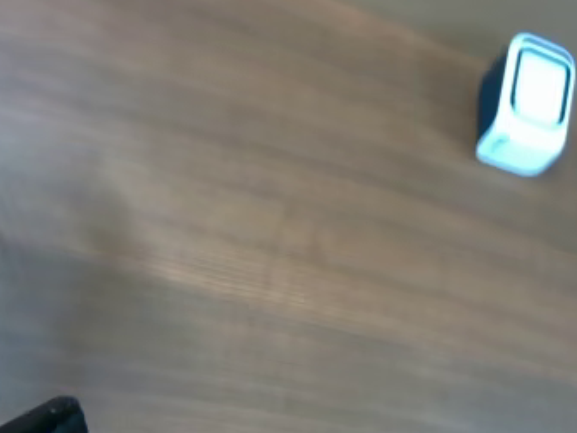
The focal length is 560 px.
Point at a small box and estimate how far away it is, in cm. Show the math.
Pixel: (524, 98)
Endpoints: (512, 172), (537, 36)
Apparent span = √((537 − 512)² + (172 − 36)²) = 138 px
Physical span ≈ 14.9 cm
Depth = focal length × physical span / apparent span = 560 × 14.9 / 138 = 60.5 cm
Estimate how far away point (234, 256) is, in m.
0.482
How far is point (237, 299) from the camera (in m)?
0.468
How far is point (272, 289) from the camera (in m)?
0.482
